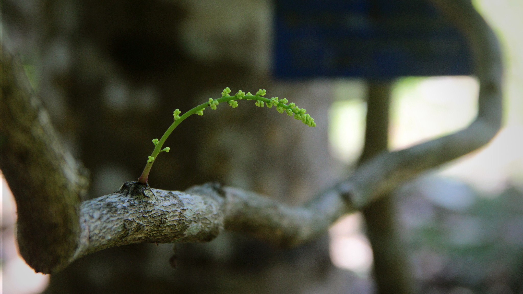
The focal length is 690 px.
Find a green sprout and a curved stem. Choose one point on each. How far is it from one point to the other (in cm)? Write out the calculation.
Green sprout: at (232, 104), depth ≈ 25.8 cm
Curved stem: at (182, 119), depth ≈ 25.2 cm
Gap in the image plane ≈ 1.9 cm
Depth gap = 25.8 - 25.2 = 0.6 cm
Straight-line distance = sqrt(gap in the image plane^2 + depth gap^2) = sqrt(1.9^2 + 0.6^2) = 2.0 cm
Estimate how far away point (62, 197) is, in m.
0.233
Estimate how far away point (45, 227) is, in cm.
23.7
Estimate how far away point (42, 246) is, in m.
0.241
